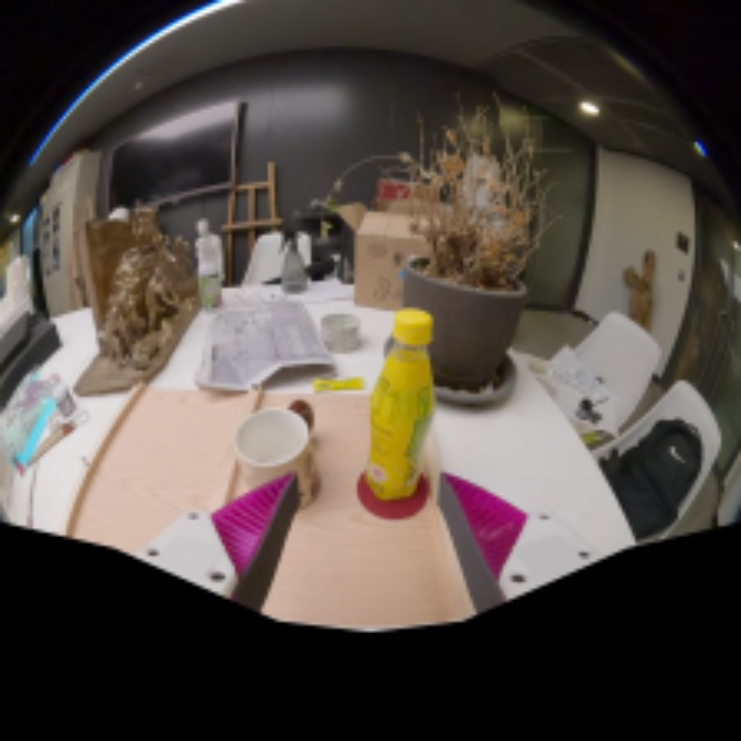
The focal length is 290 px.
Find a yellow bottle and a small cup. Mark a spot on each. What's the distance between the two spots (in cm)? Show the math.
Yellow bottle: pixel (401, 401), depth ≈ 24.3 cm
Small cup: pixel (272, 444), depth ≈ 33.6 cm
Offset across the image ≈ 16.2 cm
Depth offset = 33.6 − 24.3 = 9.3 cm
Straight-line distance = √(offset across the image² + depth offset²) = √(16.2² + 9.3²) = 18.7 cm
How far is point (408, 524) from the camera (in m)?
0.304
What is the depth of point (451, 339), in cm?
44.3
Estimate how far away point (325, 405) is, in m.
0.472
